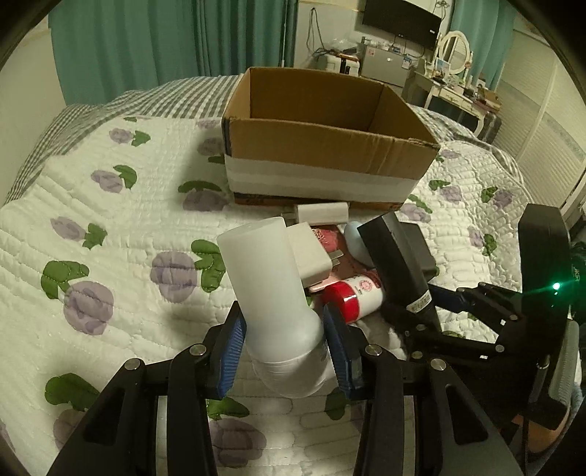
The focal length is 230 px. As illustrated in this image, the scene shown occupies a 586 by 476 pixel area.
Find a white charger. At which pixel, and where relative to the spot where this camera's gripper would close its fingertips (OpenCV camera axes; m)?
(322, 214), offset (0.039, -0.072, 0.093)

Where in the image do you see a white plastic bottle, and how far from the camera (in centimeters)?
(271, 293), 9.1 centimeters

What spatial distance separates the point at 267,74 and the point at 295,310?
0.329m

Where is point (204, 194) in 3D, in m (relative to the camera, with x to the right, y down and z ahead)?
(-0.094, -0.065, 0.246)

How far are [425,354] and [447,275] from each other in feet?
0.485

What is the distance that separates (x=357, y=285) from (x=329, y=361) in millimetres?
74

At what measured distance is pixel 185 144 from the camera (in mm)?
297

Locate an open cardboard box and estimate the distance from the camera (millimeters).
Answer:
[322, 146], 179 millimeters

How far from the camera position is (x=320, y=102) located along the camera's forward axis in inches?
11.80

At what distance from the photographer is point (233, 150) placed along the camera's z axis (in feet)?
0.605

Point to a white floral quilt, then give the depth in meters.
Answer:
[109, 226], 0.181 meters

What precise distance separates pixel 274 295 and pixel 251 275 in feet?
0.043

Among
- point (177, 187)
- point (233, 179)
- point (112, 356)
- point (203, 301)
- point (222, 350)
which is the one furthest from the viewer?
point (177, 187)

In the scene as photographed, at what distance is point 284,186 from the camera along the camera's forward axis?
222 mm

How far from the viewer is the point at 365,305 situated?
16.4 cm

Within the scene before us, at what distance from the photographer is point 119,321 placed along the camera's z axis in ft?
0.408

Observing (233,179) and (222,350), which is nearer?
(222,350)

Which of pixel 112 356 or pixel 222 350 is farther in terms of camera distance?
pixel 112 356

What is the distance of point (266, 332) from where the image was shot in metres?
0.095

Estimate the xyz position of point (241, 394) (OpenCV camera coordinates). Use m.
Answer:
(-0.033, 0.107, 0.141)

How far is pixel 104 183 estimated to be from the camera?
0.645 feet
